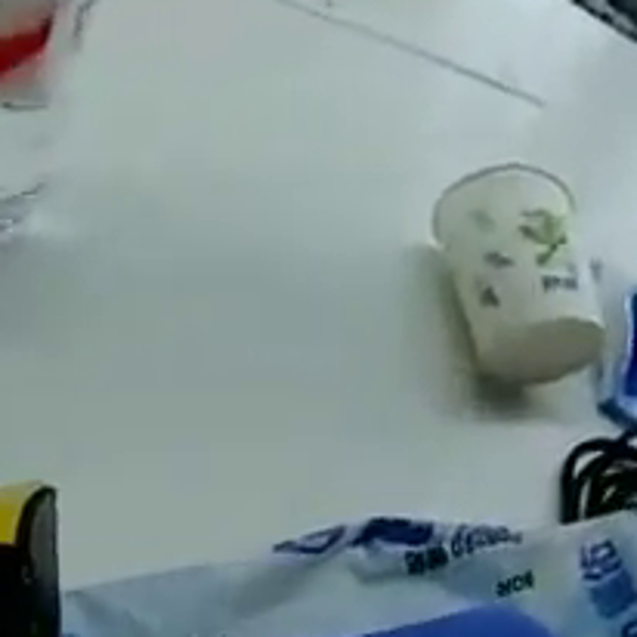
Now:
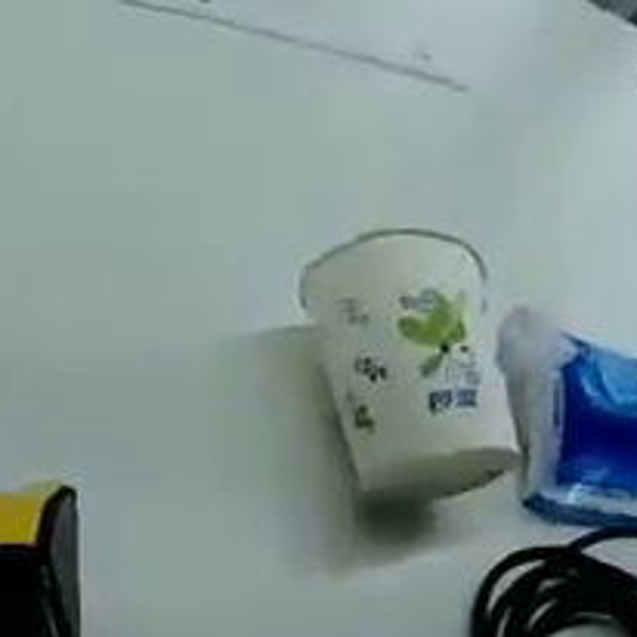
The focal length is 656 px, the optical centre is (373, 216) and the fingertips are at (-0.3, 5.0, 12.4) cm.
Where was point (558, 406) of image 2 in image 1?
[628, 332]
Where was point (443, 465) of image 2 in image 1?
[550, 338]
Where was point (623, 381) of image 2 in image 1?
out of view
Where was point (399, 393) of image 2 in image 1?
[519, 277]
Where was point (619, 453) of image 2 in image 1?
out of view
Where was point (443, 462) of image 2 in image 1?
[551, 333]
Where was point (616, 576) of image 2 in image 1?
out of view
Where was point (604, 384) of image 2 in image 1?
out of view
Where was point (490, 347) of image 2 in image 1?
[585, 259]
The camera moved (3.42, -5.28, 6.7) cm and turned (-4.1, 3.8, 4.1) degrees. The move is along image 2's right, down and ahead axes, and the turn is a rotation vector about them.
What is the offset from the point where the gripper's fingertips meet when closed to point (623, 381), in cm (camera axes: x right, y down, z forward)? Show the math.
Match in image 1: out of view, so can't triangulate
Estimated depth ≈ 31.7 cm
Right of the camera ≈ 13.0 cm
Down from the camera ≈ 8.6 cm
From the fingertips = (right, down, depth) - fingertips = (13.0, 8.6, 31.7) - (-0.3, 5.0, 12.4) = (13.3, 3.6, 19.3) cm
Between the fingers? no
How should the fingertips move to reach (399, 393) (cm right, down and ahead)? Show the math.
Match in image 1: (519, 277)
Lens distortion: small
Without the rotation = (519, 277) rotated by (4.1, -3.8, -4.1) degrees = (476, 221)
Shift in y = 221 - 393 = -172 px
Pixels from centre = 221 - 216 = 5 px
Depth = (focal length × move down - pixels from centre × move ahead) / shift = (656 × (-5.28) - 5 × 6.7) / (-172) = (-3463.68 - 33.5) / (-172) = -3497.18 / (-172) = 20.3 cm
Right of the camera = (x - centre x) × depth / focal length = (399 - 373) × 20.3 / 656 = 0.8 cm
Down from the camera = (y - centre y) × depth / focal length = (393 - 216) × 20.3 / 656 = 5.5 cm
From the fingertips = (right, down, depth) - fingertips = (0.8, 5.5, 20.3) - (-0.3, 5.0, 12.4) = (1.1, 0.5, 7.9) cm
Between the fingers? no
